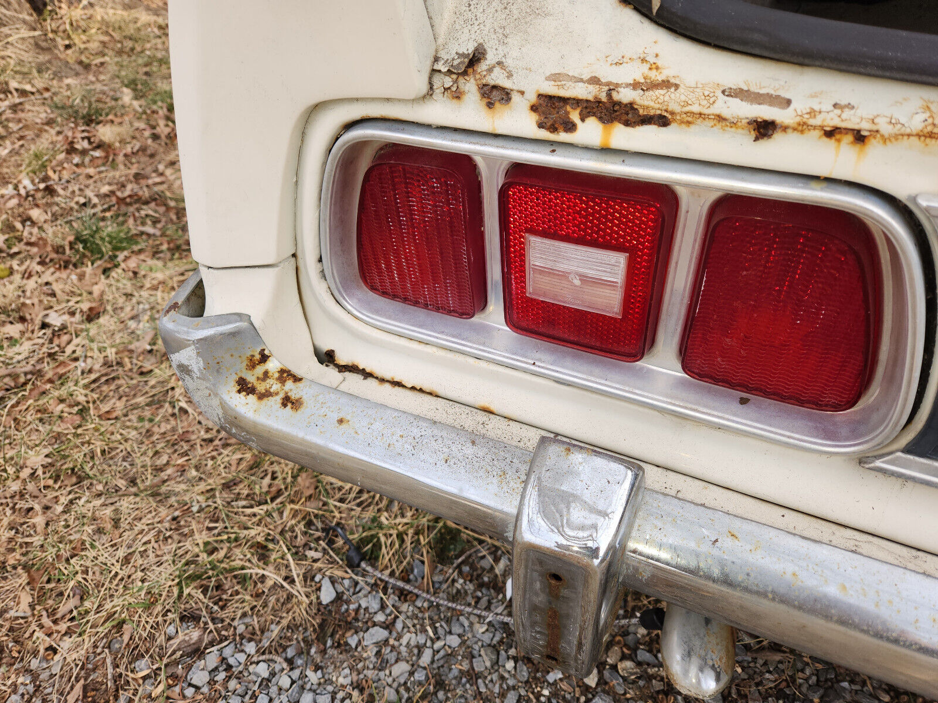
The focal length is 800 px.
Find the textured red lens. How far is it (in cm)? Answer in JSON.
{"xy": [785, 303], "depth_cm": 47.6}
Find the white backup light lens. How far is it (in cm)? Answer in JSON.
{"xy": [576, 275], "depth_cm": 51.6}
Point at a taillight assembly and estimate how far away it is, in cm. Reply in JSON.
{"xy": [628, 279], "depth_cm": 50.2}
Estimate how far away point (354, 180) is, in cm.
56.7
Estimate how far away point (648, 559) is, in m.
0.48
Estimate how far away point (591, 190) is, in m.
0.48
